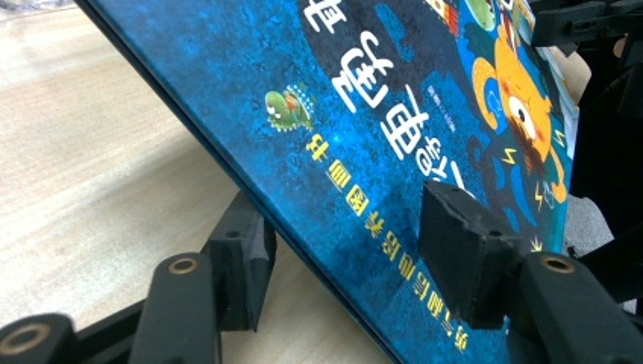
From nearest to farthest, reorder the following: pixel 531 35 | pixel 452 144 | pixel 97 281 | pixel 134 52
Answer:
pixel 134 52, pixel 97 281, pixel 452 144, pixel 531 35

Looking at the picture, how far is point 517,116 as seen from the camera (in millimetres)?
196

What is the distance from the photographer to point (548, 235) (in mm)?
185

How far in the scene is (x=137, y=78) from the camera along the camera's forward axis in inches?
5.53

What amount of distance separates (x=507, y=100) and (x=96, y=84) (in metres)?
0.21

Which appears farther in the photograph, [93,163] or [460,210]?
[93,163]

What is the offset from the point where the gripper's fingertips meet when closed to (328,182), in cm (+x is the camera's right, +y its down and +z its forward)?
(-0.9, -0.6, -3.0)

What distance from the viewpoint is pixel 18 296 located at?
0.09 m

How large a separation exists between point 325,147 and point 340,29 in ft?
0.12

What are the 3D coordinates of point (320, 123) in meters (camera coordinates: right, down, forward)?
(0.000, -0.015, 0.085)

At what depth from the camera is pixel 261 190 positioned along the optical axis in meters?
0.07

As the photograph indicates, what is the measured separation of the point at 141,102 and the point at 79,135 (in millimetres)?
27

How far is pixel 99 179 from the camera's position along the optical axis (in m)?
0.12

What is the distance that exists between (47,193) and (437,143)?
0.447 feet

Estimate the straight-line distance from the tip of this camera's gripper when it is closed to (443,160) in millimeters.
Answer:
41

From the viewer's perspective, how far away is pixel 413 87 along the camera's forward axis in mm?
121

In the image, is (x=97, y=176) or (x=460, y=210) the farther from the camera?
(x=97, y=176)

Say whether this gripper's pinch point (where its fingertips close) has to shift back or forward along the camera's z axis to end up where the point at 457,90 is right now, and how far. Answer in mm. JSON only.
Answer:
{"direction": "forward", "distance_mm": 41}

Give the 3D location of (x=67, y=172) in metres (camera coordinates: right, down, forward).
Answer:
(-0.087, -0.003, 0.113)

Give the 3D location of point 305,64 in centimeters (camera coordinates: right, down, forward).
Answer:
(-0.4, -3.0, 8.5)

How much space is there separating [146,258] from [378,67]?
0.10 meters

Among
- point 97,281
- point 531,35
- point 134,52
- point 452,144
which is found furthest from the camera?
point 531,35

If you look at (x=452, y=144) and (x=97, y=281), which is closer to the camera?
(x=97, y=281)

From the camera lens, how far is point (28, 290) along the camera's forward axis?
0.308ft

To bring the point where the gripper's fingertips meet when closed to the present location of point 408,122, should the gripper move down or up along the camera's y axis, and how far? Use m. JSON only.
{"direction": "up", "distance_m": 0.027}

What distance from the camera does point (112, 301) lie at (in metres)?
0.10

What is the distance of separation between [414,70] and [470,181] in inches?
2.05
